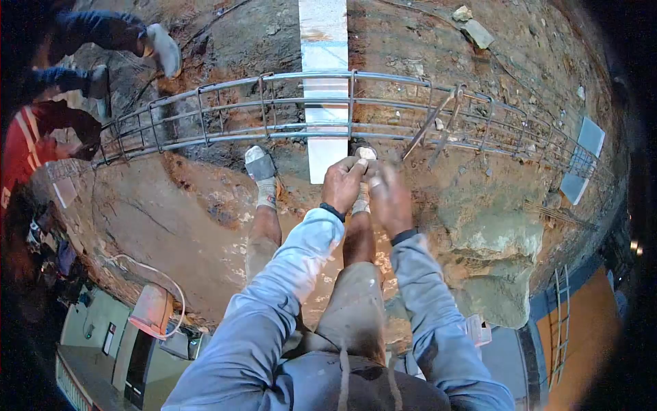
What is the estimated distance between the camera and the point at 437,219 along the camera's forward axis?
2.801 feet

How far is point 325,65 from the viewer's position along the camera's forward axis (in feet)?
1.27

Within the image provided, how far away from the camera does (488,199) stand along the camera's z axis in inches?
30.87

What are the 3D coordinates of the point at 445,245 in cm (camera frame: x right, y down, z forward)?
(60.0, 22.2, 88.7)

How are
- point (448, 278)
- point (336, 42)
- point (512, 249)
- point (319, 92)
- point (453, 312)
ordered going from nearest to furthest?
point (453, 312) → point (336, 42) → point (319, 92) → point (512, 249) → point (448, 278)

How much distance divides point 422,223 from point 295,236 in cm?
74.2

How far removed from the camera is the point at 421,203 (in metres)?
0.85

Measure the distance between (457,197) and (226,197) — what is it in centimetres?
105.6

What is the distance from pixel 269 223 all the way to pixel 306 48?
0.51 meters

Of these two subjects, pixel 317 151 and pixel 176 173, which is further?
pixel 176 173

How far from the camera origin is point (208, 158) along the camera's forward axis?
78.6cm

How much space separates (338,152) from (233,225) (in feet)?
2.48

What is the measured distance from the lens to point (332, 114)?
467 millimetres

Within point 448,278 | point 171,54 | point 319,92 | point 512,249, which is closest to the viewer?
point 319,92

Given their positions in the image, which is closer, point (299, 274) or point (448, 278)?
point (299, 274)

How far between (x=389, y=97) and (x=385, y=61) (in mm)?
123

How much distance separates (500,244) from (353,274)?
0.81m

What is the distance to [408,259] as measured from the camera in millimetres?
333

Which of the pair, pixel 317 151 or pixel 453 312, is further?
pixel 317 151

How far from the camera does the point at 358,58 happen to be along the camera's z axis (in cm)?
53.6

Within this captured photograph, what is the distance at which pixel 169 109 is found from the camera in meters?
0.65

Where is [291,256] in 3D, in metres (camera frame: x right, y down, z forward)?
(-0.048, 0.086, 0.315)

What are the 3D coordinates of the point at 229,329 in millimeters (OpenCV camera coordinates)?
(-121, 167, 215)
